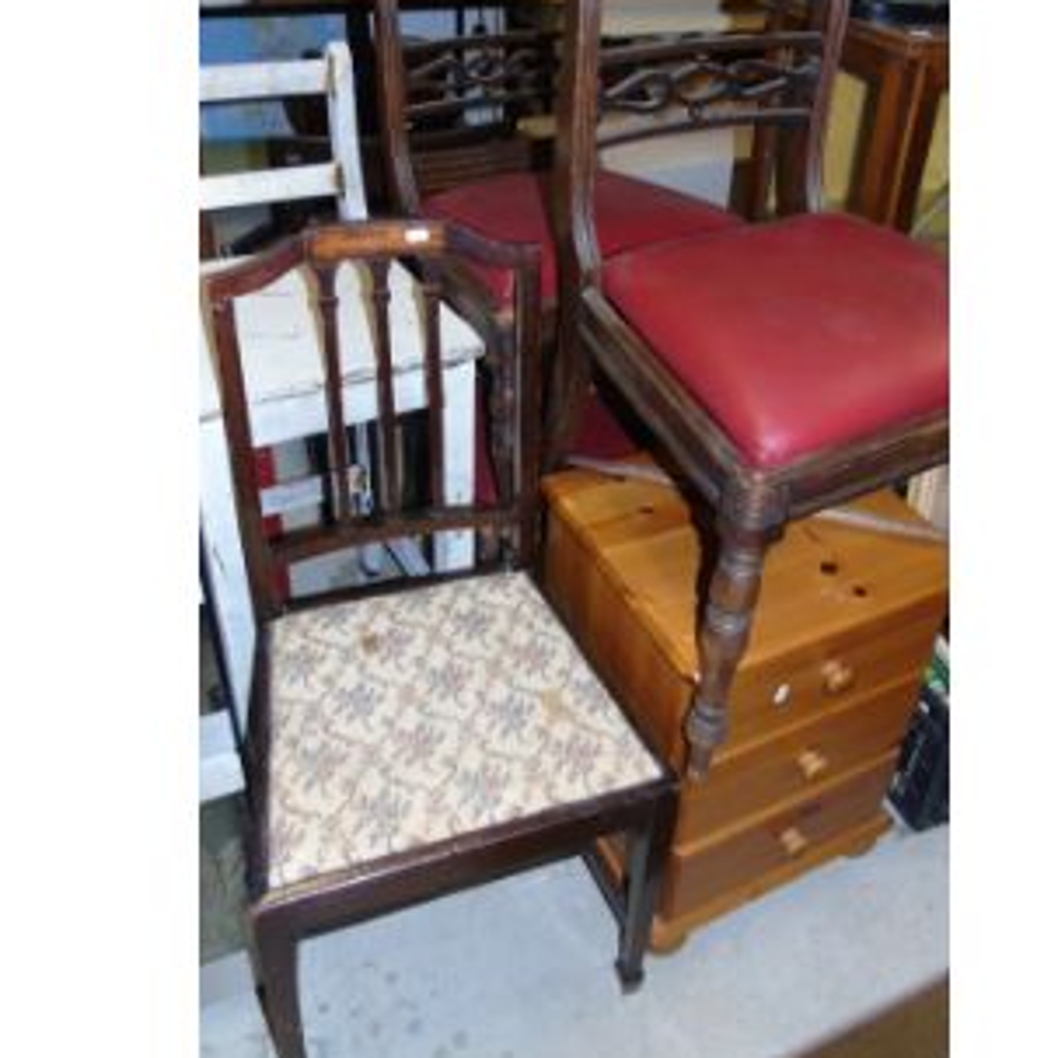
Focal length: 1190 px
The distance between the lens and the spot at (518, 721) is 1.4m.
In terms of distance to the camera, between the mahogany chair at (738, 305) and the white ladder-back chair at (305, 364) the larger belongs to the white ladder-back chair.
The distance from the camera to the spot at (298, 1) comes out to 2.7m.
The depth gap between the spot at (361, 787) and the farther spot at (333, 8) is 1.4m.
